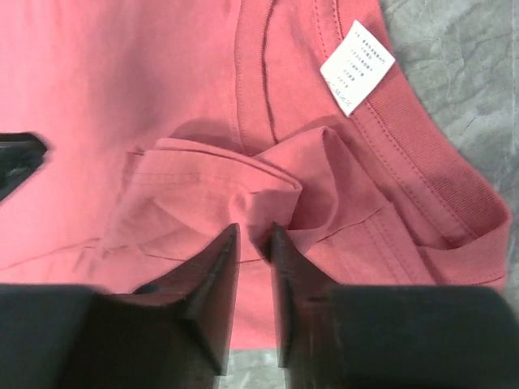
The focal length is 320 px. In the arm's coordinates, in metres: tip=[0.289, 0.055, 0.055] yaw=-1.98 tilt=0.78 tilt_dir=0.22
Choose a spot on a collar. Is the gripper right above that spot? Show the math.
Collar: at (422, 154)
Spot straight below the gripper: (257, 230)
Gap right in the picture ≈ 0.063 m
Gap up in the picture ≈ 0.036 m
Picture right, in the arm's axes = (cos(yaw), sin(yaw)) = (cos(-1.98), sin(-1.98)) = (-0.398, -0.917)
Picture up, in the arm's axes = (-sin(yaw), cos(yaw)) = (0.917, -0.398)
Move = gap right × picture right + gap up × picture up = 0.063 × (-0.398, -0.917) + 0.036 × (0.917, -0.398) = (0.008, -0.072) m
Goal = tip + move = (0.289, 0.055) + (0.008, -0.072) = (0.297, -0.017) m
Distance to move = √(0.008² + (-0.072)²) = 0.072 m
Lined up (within 0.02 m)? 0.072 ≥ 0.02, so no
